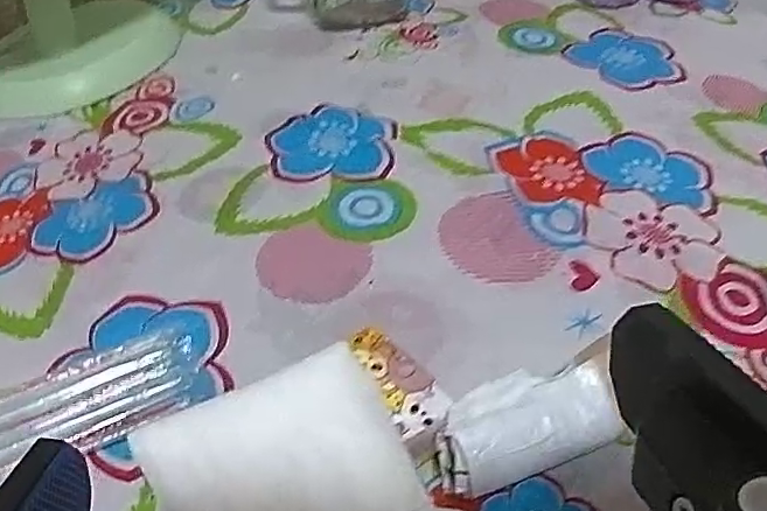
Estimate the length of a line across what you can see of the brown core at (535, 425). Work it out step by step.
Real size ≈ 3.6 cm
Endpoints: (514, 373), (553, 470)
Apparent size = √((553 − 514)² + (470 − 373)²) = 105 px
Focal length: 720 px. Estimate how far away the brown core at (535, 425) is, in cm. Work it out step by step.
Depth = focal length × real size ÷ apparent size = 720 × 3.6 ÷ 105 = 24.7 cm
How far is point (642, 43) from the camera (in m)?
0.48
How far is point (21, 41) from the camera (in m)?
0.51
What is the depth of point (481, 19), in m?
0.52
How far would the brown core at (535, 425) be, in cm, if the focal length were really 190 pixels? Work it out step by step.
Depth = focal length × real size ÷ apparent size = 190 × 3.6 ÷ 105 = 6.5 cm
